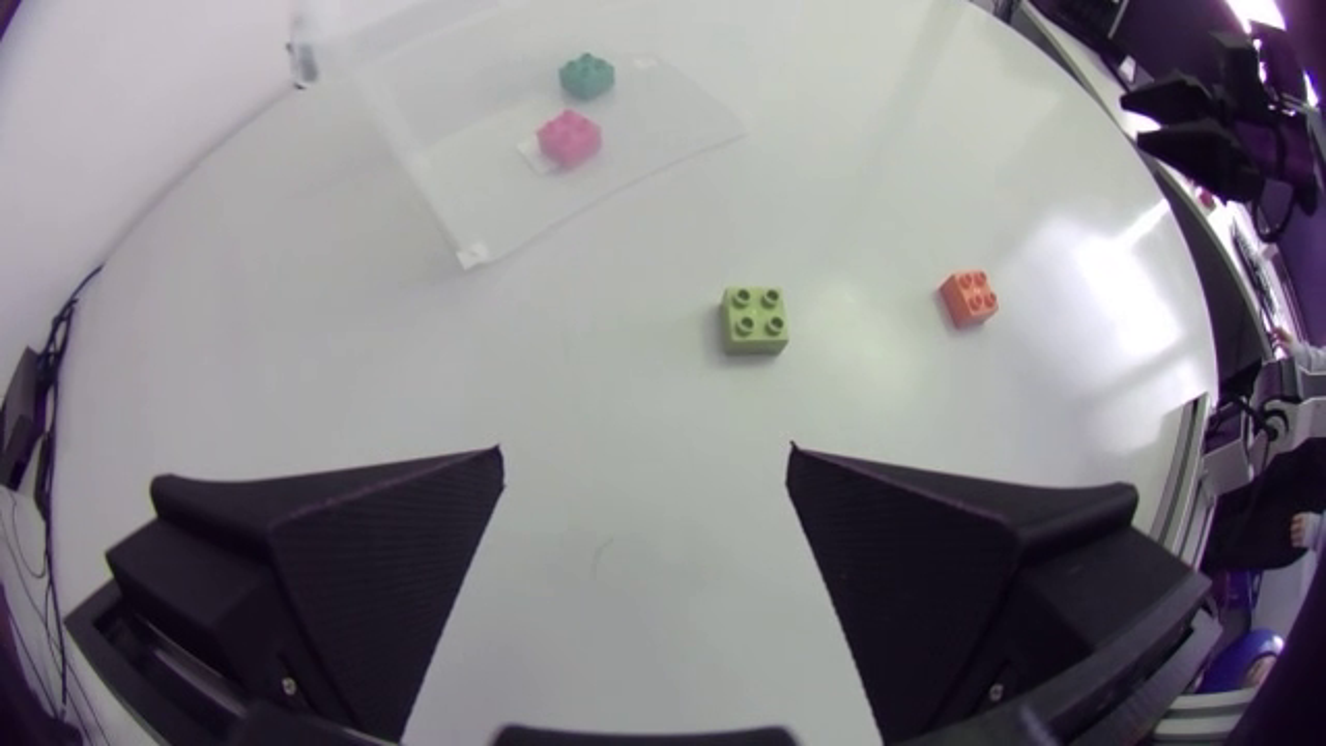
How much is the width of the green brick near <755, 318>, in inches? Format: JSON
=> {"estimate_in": 1.4}
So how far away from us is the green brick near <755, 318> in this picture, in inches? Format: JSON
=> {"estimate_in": 9.4}
